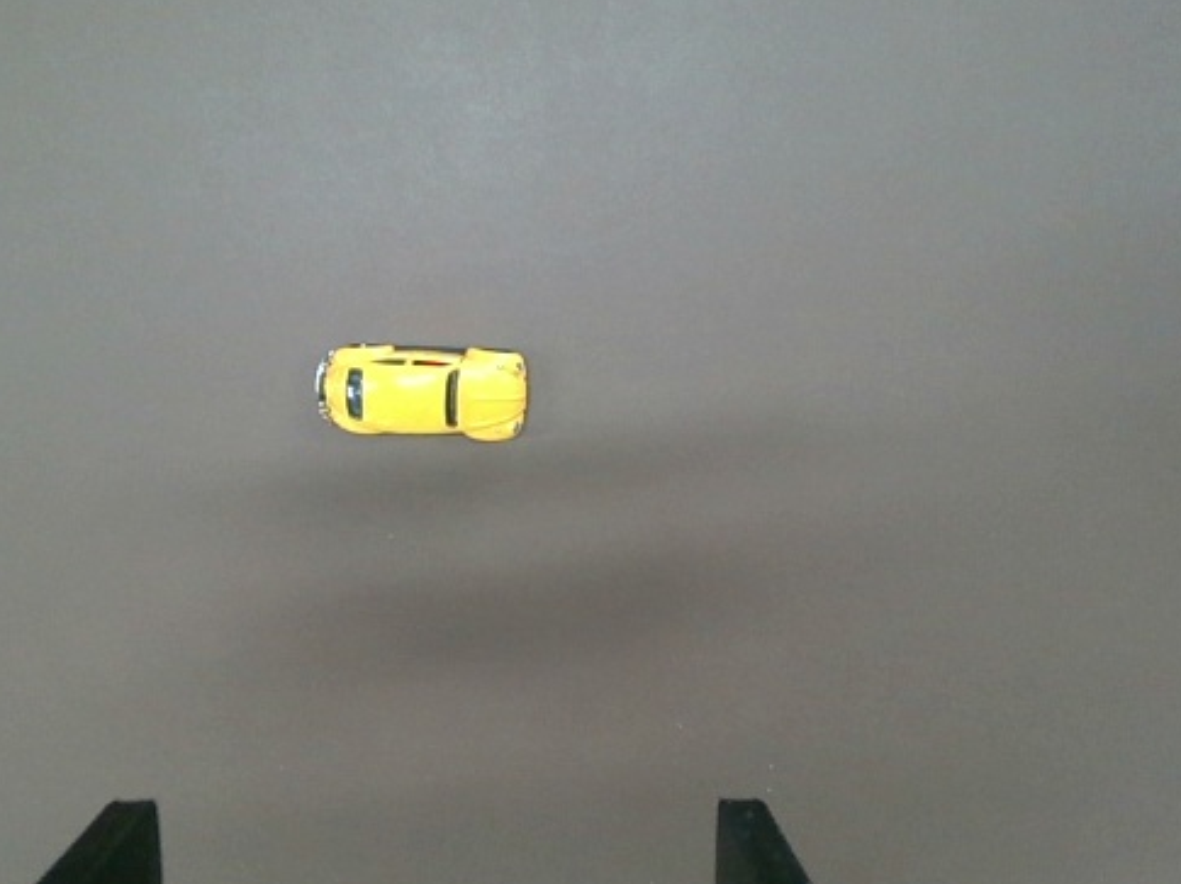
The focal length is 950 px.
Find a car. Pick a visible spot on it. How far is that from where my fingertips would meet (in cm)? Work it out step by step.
Where the fingertips would meet: pixel (442, 820), depth ≈ 16.4 cm
Car: pixel (410, 390), depth ≈ 47.2 cm
Forward = object depth - fingertip depth = 47.2 - 16.4 = 30.8 cm
Right of the fingertips ≈ -3.5 cm
Down from the fingertips ≈ -9.9 cm
Total distance = √(forward² + right² + down²) = √(30.8² + (-3.5)² + (-9.9)²) = 32.5 cm
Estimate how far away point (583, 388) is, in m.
0.51
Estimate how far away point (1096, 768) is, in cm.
55.2
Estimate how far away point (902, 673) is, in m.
0.54
